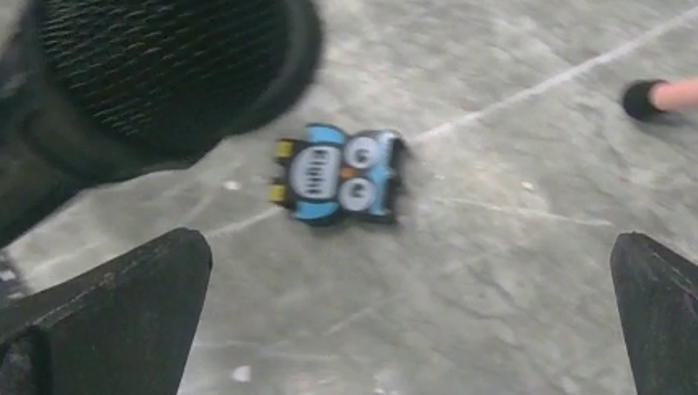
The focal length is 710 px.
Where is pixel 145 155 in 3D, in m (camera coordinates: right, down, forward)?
(-0.041, -0.009, 0.149)

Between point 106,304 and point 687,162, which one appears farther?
point 687,162

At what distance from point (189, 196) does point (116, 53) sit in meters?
0.295

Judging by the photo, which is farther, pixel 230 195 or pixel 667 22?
pixel 230 195

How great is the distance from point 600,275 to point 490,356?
2.68 inches

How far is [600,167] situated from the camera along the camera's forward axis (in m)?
0.353

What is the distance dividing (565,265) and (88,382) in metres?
0.281

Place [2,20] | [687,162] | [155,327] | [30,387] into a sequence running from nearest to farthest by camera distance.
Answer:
[30,387] < [155,327] < [687,162] < [2,20]

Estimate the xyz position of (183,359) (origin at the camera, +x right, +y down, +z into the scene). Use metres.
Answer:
(-0.032, 0.032, 0.145)

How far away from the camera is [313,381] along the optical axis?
0.377m

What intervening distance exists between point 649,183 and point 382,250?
14.3 centimetres

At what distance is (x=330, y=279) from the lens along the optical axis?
388mm

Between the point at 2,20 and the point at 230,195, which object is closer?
the point at 230,195

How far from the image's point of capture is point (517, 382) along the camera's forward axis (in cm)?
34.2

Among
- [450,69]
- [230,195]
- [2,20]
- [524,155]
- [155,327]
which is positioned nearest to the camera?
[155,327]

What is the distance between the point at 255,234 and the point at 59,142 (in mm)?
260

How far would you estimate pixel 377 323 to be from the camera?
373mm

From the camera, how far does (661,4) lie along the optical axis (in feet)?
1.193

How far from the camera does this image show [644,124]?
350 mm

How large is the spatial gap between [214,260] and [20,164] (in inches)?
9.98

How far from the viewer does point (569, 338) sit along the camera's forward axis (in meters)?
0.338

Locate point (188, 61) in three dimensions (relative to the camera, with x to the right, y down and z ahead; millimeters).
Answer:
(-32, -27, 144)

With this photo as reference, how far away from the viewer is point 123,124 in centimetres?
14.5
